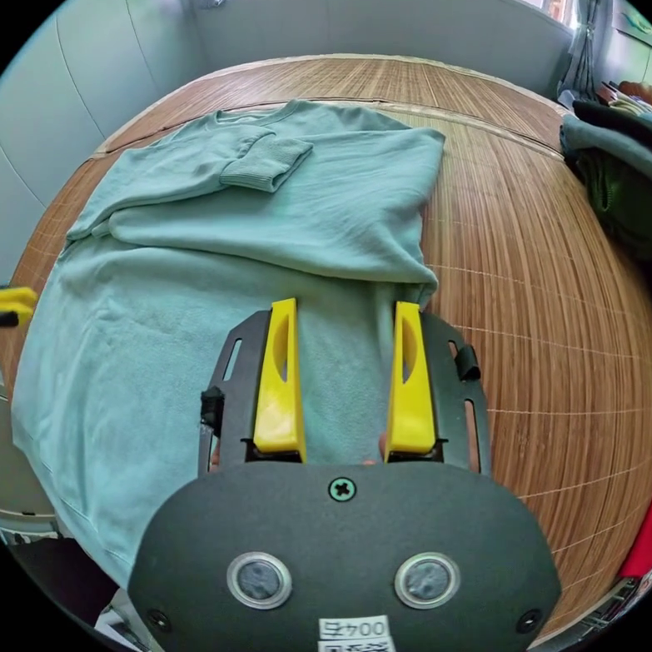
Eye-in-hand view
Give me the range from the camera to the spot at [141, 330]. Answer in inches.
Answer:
7.0in.
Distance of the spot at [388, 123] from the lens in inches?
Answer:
9.0in.
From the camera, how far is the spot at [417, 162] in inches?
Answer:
7.7in.
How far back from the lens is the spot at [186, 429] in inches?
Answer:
5.8in.
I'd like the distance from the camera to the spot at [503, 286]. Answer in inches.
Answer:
6.4in.
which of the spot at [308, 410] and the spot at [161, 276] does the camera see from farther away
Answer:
The spot at [161, 276].
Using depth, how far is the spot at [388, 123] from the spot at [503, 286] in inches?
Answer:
10.1in.
